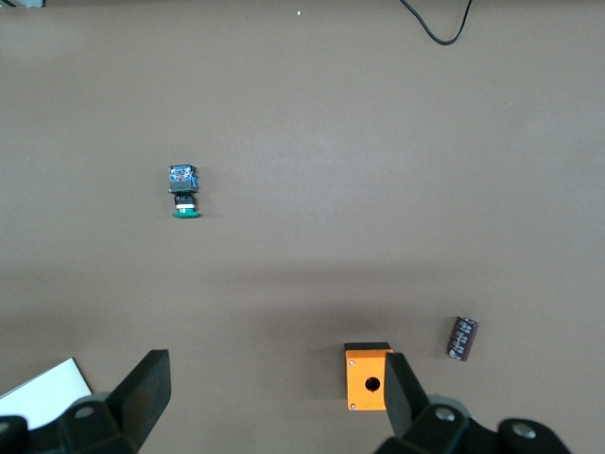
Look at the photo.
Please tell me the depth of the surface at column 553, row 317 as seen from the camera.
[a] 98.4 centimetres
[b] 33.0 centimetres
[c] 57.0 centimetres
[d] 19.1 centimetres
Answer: [c] 57.0 centimetres
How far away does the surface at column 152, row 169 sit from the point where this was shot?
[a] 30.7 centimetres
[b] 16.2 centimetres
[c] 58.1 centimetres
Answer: [c] 58.1 centimetres
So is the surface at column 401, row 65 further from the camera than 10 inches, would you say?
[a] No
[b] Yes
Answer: [b] Yes
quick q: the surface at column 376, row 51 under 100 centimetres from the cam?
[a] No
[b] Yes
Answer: [b] Yes
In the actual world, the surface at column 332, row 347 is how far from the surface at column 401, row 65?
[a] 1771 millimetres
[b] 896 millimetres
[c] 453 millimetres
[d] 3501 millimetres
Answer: [c] 453 millimetres
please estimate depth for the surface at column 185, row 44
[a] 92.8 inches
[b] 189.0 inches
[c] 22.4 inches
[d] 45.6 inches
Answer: [c] 22.4 inches
